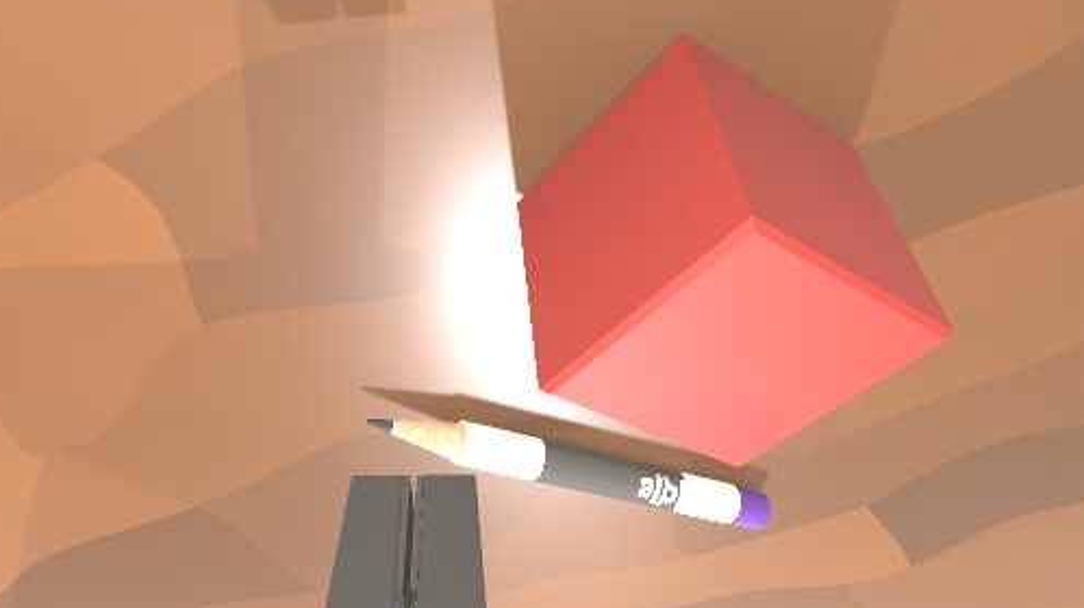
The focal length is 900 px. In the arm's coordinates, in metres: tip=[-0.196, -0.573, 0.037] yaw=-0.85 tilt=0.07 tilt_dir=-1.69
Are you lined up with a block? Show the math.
Block: at (717, 266)
Going straight down, the gripper lands at: (416, 260)
Error right in the picture ≈ 0.036 m
Error up in the picture ≈ 0.036 m
Picture right, in the arm's axes = (cos(yaw), sin(yaw)) = (cos(-0.85), sin(-0.85)) = (0.660, -0.751)
Picture up, in the arm's axes = (-sin(yaw), cos(yaw)) = (0.751, 0.660)
Move = error right × picture right + error up × picture up = 0.036 × (0.660, -0.751) + 0.036 × (0.751, 0.660) = (0.051, -0.003) m
Goal = tip + move = (-0.196, -0.573) + (0.051, -0.003) = (-0.145, -0.576) m
Distance to move = √(0.051² + (-0.003)²) = 0.051 m
Lined up (within 0.02 m)? 0.051 ≥ 0.02, so no
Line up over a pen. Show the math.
Pen: at (585, 470)
Going straight down, the gripper lands at: (416, 260)
Error right in the picture ≈ 0.031 m
Error up in the picture ≈ -0.060 m
Picture right, in the arm's axes = (cos(yaw), sin(yaw)) = (cos(-0.85), sin(-0.85)) = (0.660, -0.751)
Picture up, in the arm's axes = (-sin(yaw), cos(yaw)) = (0.751, 0.660)
Move = error right × picture right + error up × picture up = 0.031 × (0.660, -0.751) + (-0.060) × (0.751, 0.660) = (-0.025, -0.063) m
Goal = tip + move = (-0.196, -0.573) + (-0.025, -0.063) = (-0.221, -0.636) m
Distance to move = √((-0.025)² + (-0.063)²) = 0.068 m
Lined up before moving (within 0.02 m)? 0.068 ≥ 0.02, so no
